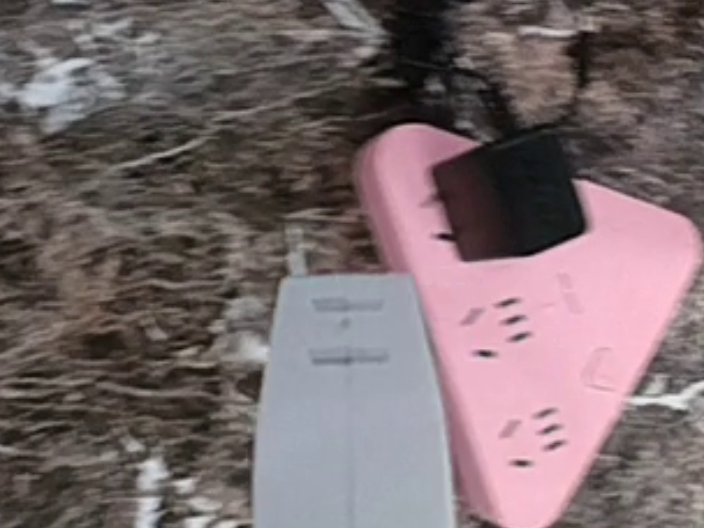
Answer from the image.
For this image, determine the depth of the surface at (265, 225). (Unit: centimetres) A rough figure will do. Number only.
27
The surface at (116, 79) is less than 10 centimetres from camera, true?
no
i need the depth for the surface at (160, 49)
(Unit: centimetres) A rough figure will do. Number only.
26
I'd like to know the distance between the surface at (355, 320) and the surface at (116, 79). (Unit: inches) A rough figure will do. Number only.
8
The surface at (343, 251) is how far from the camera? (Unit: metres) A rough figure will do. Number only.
0.28
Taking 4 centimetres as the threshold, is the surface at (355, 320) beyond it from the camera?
yes
